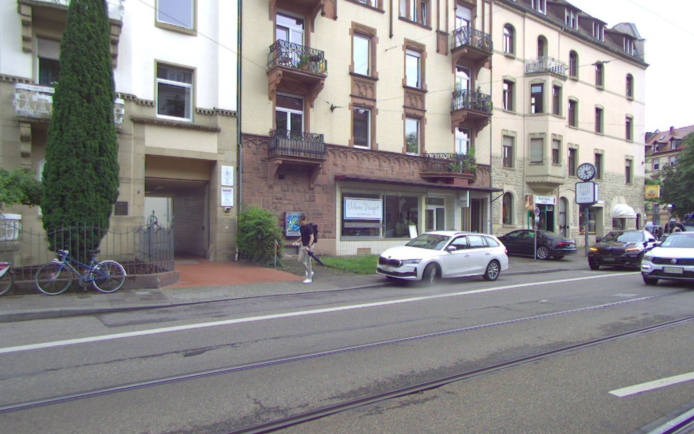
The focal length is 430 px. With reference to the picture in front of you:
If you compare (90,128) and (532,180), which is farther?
(532,180)

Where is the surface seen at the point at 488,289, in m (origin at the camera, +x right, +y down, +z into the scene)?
(3.36, 1.68, 10.59)

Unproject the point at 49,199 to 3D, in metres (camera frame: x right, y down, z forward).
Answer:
(-6.75, -0.38, 9.45)

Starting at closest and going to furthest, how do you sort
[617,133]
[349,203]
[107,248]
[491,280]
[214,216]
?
[491,280]
[107,248]
[214,216]
[349,203]
[617,133]

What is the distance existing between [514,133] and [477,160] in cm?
416

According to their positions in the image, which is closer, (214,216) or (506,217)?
(214,216)

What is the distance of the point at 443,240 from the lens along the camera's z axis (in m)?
12.7

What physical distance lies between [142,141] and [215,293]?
8518mm

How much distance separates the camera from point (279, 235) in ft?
50.3

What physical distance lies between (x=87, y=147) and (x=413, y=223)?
679 inches

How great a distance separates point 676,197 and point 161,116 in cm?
5755

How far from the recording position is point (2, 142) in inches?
506

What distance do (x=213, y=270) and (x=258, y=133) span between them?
7372 millimetres

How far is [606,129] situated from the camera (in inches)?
1435

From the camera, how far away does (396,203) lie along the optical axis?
96.4ft

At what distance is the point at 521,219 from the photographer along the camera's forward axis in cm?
2923

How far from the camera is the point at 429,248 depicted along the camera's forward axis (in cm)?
1232

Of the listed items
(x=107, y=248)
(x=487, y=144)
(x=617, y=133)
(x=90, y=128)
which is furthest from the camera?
(x=617, y=133)

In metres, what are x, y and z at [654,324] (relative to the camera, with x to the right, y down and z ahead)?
(4.67, 1.58, 6.90)

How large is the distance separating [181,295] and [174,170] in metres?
9.13

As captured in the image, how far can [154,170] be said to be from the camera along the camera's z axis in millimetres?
16417

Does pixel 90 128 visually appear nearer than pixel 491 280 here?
Yes

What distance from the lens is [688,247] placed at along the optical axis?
12672 millimetres
